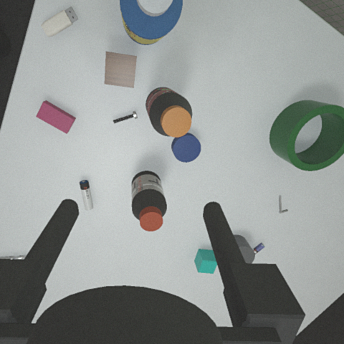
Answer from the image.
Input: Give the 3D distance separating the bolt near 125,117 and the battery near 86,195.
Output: roughly 13.9 cm
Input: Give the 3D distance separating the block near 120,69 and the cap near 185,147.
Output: roughly 14.3 cm
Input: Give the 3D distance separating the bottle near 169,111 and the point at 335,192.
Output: roughly 39.5 cm
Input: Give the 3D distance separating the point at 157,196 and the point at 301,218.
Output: roughly 32.1 cm
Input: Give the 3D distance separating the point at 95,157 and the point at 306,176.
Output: roughly 36.5 cm
